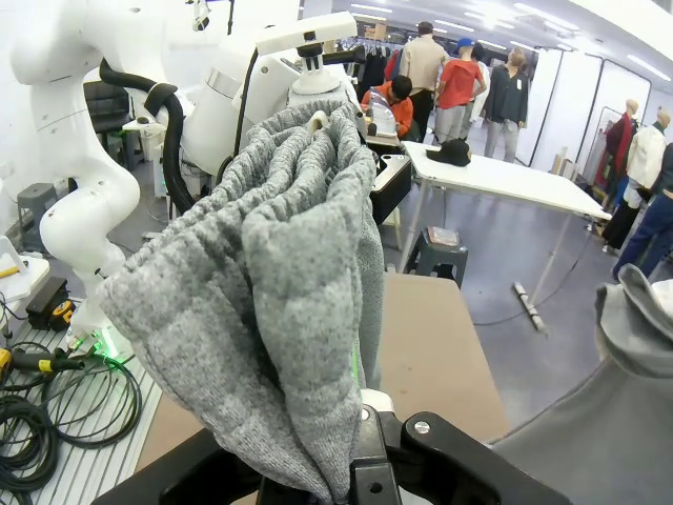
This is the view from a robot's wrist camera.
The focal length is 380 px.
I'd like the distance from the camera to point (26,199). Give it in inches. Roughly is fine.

roughly 80 inches

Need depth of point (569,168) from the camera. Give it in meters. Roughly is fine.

roughly 4.12 meters

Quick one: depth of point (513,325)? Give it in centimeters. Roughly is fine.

roughly 218 centimeters

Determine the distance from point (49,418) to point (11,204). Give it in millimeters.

roughly 2589 millimeters

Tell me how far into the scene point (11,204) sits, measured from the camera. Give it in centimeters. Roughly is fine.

roughly 214 centimeters

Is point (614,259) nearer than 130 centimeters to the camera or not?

no

